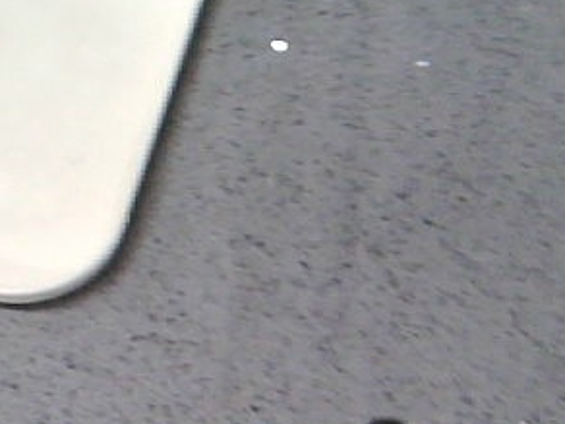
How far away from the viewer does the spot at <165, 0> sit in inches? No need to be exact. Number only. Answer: 16
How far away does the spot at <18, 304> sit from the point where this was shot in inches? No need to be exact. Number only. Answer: 12
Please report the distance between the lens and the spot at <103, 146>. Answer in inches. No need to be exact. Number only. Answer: 14
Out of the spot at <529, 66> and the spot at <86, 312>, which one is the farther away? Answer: spot at <529, 66>
